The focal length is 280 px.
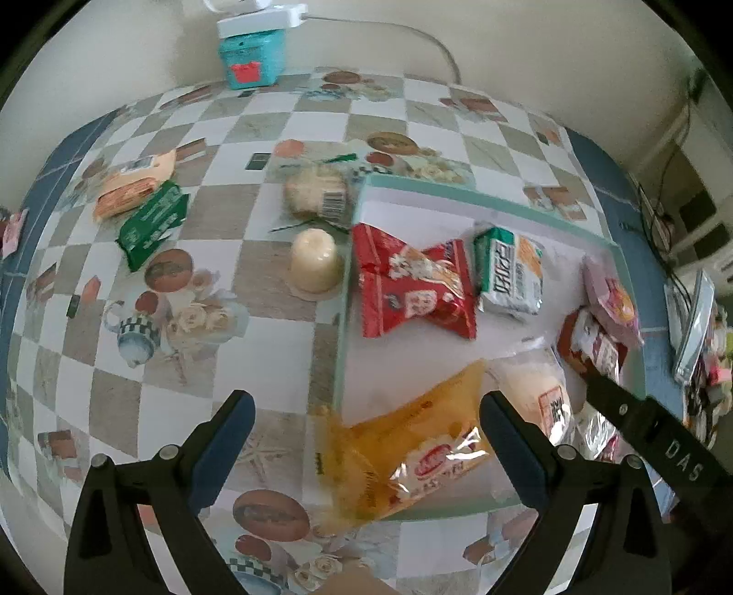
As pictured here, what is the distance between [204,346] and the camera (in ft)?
0.587

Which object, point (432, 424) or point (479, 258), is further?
point (479, 258)

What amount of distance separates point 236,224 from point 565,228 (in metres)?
0.309

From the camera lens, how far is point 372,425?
0.449 ft

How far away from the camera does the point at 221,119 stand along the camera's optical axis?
0.257m

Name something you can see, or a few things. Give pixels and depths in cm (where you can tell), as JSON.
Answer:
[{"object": "orange packet", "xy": [412, 449], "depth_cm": 12.0}, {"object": "teal box", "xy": [250, 57]}, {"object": "green packet", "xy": [154, 224], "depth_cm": 17.7}, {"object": "wrapped round pastry", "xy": [316, 190], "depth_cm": 20.2}, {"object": "shallow green-rimmed tray", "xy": [458, 190], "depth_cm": 20.6}, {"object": "checkered cloth", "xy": [257, 256], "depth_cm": 20.4}]

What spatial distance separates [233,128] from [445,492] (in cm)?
41.2

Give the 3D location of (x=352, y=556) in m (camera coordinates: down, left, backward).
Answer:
(0.169, 0.009, -0.142)

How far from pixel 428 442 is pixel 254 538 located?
0.479 feet

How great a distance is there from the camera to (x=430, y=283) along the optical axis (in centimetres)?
16.1

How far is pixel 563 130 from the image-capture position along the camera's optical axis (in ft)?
1.038

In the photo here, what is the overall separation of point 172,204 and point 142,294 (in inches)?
3.18

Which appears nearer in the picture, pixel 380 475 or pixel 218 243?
pixel 380 475

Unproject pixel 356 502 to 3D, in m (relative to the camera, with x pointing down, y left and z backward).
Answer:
(0.091, 0.004, -0.115)

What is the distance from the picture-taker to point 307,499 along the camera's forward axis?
0.155 metres

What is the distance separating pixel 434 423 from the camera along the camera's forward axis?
5.04 inches

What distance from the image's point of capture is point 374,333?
0.161m

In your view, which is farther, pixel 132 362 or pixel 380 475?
pixel 132 362
